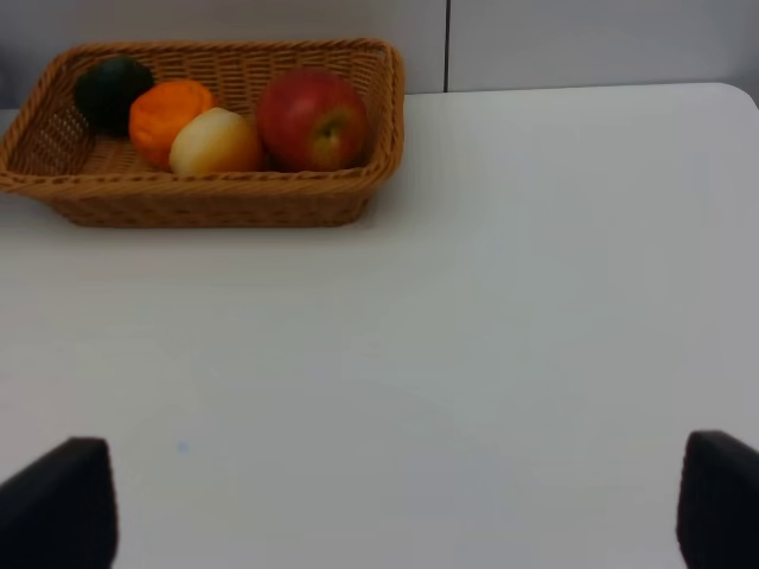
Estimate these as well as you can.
the tan basket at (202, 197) side-to-side offset from the fingertips = Left 129 mm
remaining stroke from the gripper tips to the tan basket = 401 mm
